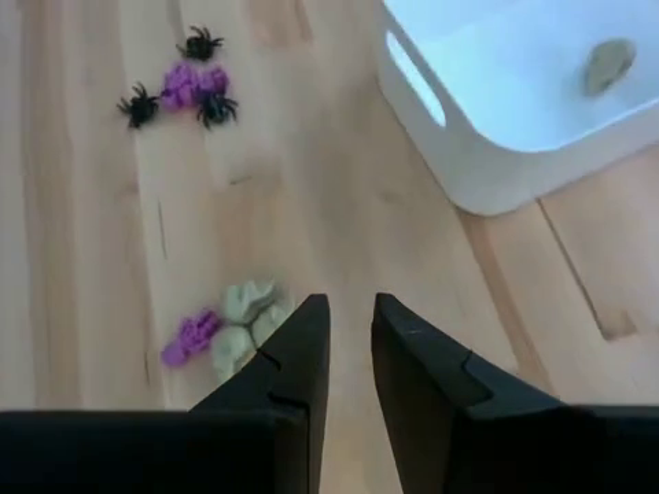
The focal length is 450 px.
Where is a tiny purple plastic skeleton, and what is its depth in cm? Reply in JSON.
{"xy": [198, 330], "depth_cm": 23.1}
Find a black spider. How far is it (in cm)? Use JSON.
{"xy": [198, 50], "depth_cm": 30.6}
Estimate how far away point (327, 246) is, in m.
0.25
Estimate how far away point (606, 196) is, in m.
0.24
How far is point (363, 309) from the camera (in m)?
0.23
